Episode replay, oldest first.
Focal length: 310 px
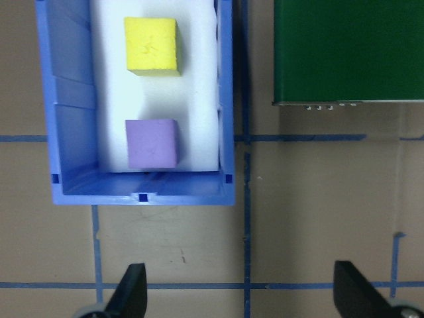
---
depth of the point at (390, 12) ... 37.5 centimetres.
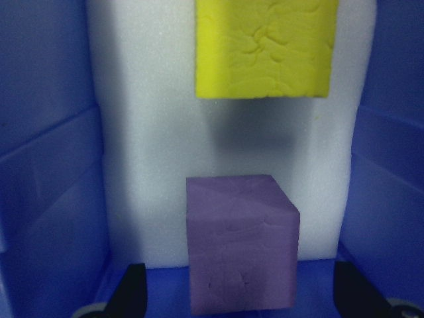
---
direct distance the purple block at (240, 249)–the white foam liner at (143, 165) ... 8.5 centimetres.
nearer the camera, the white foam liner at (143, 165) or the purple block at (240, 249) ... The purple block.
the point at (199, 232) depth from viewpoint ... 15.4 centimetres.
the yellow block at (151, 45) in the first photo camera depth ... 36.4 centimetres.
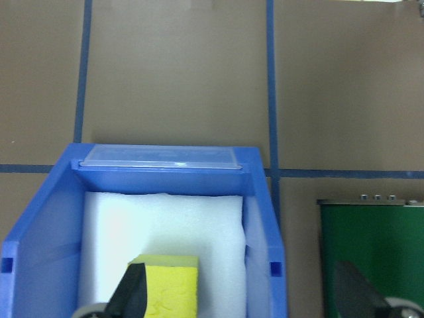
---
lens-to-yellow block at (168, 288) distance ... 26.1 centimetres.
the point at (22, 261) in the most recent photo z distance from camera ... 22.8 centimetres.
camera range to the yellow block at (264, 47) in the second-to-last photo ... 12.6 centimetres.
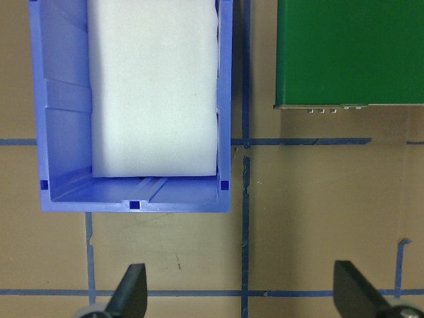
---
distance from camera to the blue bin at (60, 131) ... 34.6 centimetres.
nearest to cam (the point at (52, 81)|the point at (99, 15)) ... The point at (52, 81).
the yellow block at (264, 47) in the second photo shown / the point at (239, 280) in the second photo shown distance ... 11.7 centimetres.
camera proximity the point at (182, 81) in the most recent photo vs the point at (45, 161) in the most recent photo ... The point at (45, 161) in the most recent photo.
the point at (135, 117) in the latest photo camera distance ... 41.7 centimetres.
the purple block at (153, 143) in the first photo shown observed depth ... 37.8 centimetres.
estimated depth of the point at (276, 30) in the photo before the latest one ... 39.6 centimetres.
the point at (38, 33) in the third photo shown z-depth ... 39.3 centimetres.
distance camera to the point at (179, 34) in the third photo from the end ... 17.8 centimetres.
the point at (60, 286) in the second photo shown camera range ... 15.4 centimetres.
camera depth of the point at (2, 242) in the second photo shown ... 11.2 centimetres.
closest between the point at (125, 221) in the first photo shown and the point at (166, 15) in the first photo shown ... The point at (166, 15) in the first photo shown.
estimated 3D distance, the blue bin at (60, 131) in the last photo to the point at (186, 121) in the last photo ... 15.4 centimetres.
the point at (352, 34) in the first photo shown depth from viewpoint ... 37.9 centimetres.
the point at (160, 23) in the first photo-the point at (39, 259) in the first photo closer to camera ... The point at (160, 23) in the first photo.
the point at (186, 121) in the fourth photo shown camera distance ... 41.7 centimetres.
